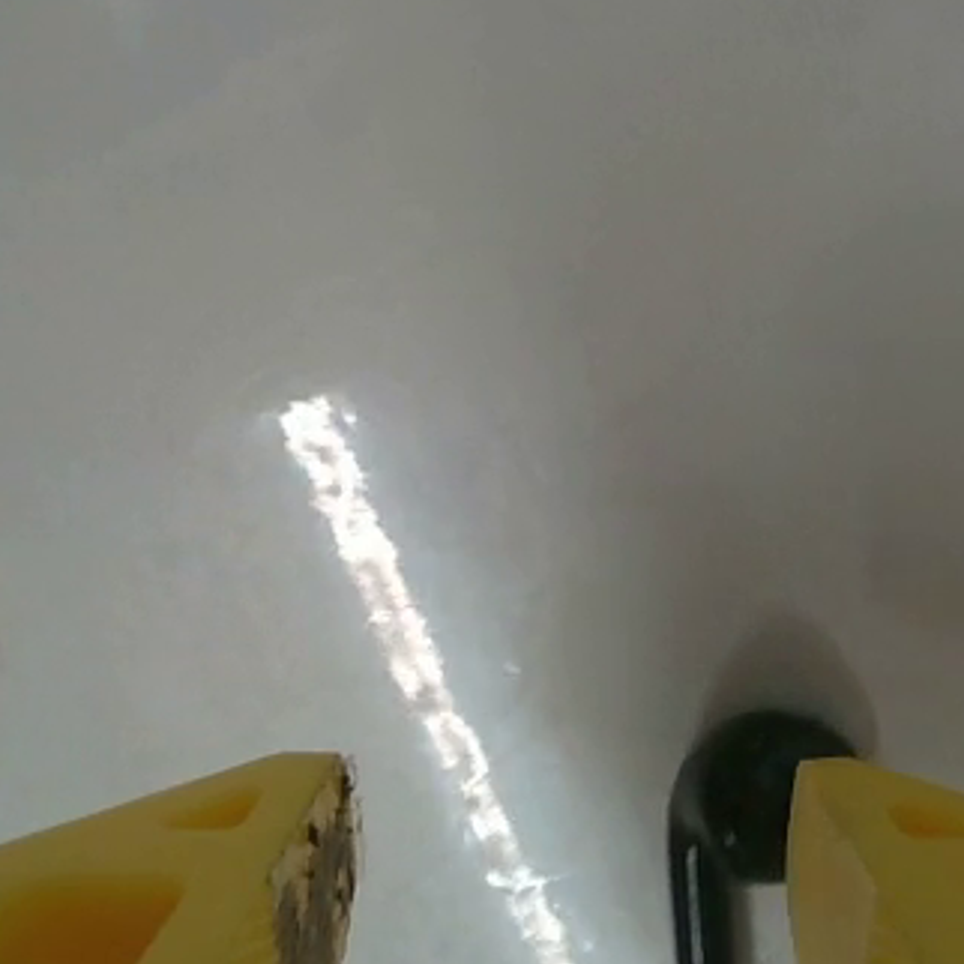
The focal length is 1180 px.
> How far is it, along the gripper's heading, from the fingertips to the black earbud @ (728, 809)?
Roughly 10 mm.
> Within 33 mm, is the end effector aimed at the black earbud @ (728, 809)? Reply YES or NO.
YES.
